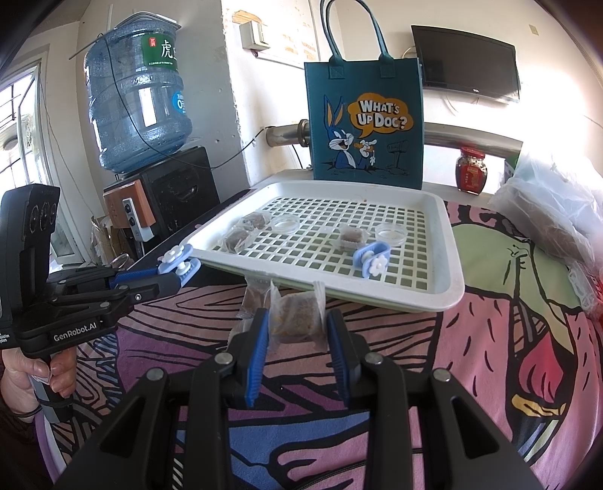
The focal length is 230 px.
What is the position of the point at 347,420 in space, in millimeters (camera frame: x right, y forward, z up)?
(32, 119, -107)

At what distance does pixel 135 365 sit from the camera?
161 mm

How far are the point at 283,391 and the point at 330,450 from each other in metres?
0.06

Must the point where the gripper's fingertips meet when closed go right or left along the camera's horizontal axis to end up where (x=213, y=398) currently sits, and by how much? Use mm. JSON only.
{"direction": "left", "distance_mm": 27}

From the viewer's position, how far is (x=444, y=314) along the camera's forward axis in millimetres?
174

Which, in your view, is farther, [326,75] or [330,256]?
[326,75]

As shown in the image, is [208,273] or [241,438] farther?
[208,273]

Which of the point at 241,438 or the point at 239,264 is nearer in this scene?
the point at 241,438

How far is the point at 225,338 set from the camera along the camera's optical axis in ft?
0.62

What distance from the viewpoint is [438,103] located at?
105.3 cm

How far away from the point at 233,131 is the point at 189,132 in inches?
4.47

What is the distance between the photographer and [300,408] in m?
0.13

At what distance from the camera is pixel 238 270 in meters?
0.21

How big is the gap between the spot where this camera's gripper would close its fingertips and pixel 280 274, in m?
0.07

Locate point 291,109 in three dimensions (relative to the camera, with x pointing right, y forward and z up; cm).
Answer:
(-2.5, 69.4, 50.3)

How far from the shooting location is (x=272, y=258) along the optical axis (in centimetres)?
26.3

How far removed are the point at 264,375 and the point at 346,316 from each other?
86mm

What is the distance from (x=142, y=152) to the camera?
37.9cm

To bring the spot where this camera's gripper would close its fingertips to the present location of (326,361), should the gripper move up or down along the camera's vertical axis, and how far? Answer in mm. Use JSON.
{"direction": "down", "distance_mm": 44}

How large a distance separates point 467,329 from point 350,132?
0.45 metres

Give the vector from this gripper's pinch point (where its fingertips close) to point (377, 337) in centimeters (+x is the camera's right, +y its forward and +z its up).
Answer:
(6.3, 4.2, -3.0)

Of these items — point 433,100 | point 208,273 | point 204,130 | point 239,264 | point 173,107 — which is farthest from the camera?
point 433,100

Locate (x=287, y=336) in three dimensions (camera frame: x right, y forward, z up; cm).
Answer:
(-0.6, 11.8, -4.3)

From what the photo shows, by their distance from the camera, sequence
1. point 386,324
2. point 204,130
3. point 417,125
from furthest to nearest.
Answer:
1. point 204,130
2. point 417,125
3. point 386,324

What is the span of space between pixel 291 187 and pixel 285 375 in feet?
1.12

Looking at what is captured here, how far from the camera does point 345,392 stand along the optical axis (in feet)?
0.23
